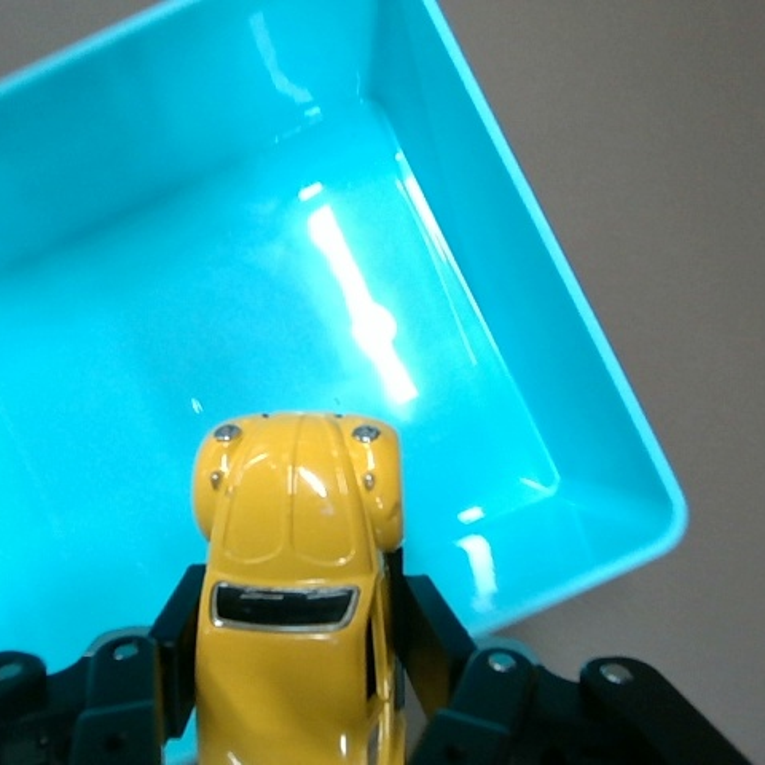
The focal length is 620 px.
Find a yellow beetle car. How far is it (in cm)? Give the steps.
Position in the image: (294, 558)
Edge pixels: (203, 589), (390, 588)
Apparent size = √((390 − 203)² + (589 − 588)²) = 187 px
Physical size ≈ 4.1 cm
Distance = focal length × physical size ÷ apparent size = 620 × 4.1 ÷ 187 = 13.6 cm
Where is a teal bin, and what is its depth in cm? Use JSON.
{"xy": [75, 351], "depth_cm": 31.4}
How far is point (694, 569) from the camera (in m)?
0.292
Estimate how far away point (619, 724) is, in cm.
9.5
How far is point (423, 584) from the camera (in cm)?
14.9
